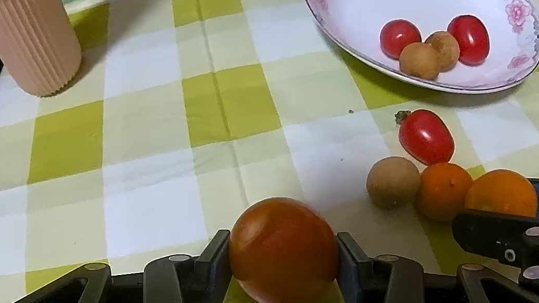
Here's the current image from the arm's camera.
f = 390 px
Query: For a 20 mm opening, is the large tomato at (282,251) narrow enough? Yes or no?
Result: no
